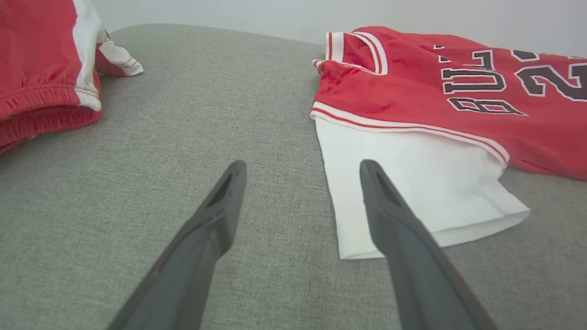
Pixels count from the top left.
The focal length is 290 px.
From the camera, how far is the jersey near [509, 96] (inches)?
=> 10.6 inches
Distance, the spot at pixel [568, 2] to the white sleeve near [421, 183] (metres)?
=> 0.616 metres
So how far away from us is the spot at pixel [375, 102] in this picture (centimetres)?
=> 25.4 centimetres
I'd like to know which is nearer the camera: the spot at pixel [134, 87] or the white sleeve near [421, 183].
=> The white sleeve near [421, 183]
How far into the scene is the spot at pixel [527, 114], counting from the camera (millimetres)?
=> 246 millimetres
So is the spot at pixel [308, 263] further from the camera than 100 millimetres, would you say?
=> Yes
